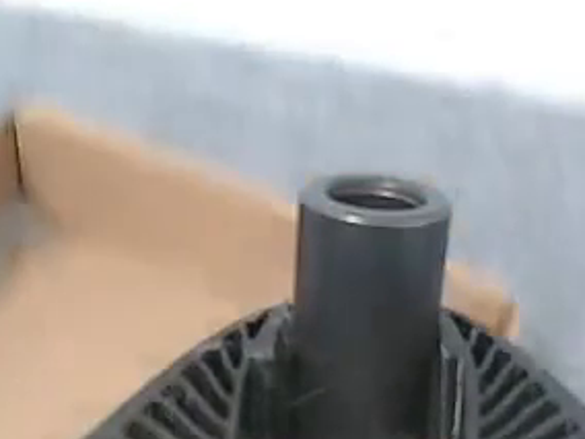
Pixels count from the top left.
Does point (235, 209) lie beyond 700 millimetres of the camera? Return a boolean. False
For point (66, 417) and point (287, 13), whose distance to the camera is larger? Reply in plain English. Out of point (66, 417) and point (287, 13), the one further from the camera is point (287, 13).
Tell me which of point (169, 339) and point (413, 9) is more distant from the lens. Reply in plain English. From the camera's viewpoint, the farther of point (169, 339) and point (413, 9) is point (413, 9).
